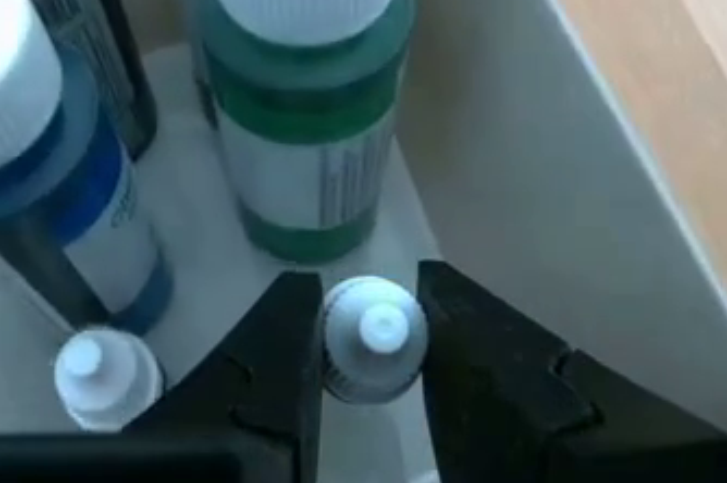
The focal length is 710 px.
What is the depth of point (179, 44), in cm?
19.7
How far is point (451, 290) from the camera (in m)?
0.093
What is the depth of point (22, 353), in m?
0.161
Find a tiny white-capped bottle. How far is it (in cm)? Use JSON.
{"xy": [96, 379], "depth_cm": 11.5}
